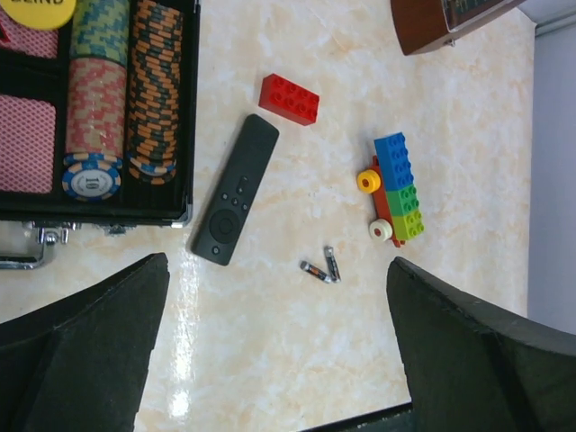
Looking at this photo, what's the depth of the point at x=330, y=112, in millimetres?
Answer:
465 millimetres
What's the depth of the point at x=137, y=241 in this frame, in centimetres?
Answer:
32.7 centimetres
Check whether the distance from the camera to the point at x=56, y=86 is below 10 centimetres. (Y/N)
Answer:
N
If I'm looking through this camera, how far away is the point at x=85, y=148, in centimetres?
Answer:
26.3 centimetres
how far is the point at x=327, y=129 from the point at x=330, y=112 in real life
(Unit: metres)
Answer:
0.022 metres
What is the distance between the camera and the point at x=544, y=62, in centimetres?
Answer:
85.4 centimetres
